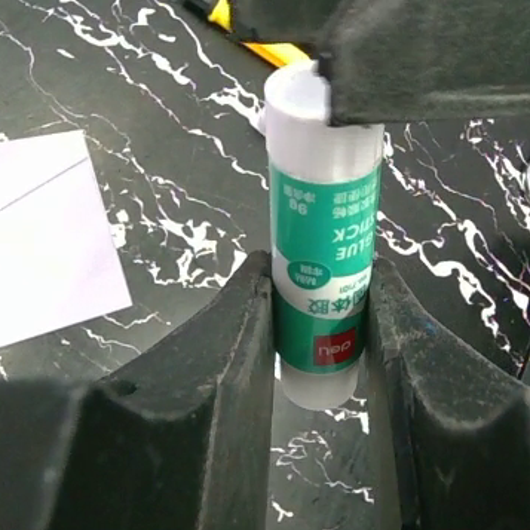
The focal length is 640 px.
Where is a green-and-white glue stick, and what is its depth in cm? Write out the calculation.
Pixel: (322, 251)
Edge pixels: (270, 239), (376, 231)
Size in the image = √((376 - 270)² + (239 - 231)²) = 106 px
Actual size ≈ 1.9 cm
Depth = focal length · actual size / size in the image = 640 · 1.9 / 106 = 11.5 cm
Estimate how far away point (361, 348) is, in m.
0.128
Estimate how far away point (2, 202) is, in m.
0.352
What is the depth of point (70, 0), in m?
0.407
